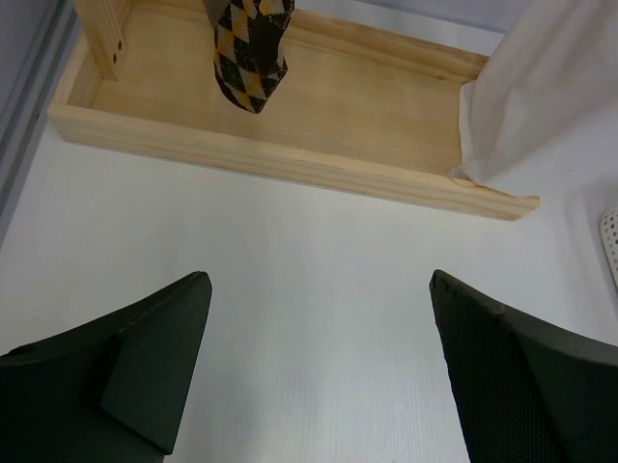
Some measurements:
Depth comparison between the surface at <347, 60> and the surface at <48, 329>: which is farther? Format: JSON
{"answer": "surface at <347, 60>"}
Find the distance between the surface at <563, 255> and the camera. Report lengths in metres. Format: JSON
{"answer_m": 0.505}
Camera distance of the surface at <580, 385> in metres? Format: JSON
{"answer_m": 0.061}
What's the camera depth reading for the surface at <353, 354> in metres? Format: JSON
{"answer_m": 0.401}
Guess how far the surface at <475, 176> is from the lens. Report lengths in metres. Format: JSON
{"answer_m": 0.456}
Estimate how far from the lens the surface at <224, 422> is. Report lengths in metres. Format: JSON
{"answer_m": 0.354}
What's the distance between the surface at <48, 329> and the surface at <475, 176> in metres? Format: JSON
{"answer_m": 0.486}
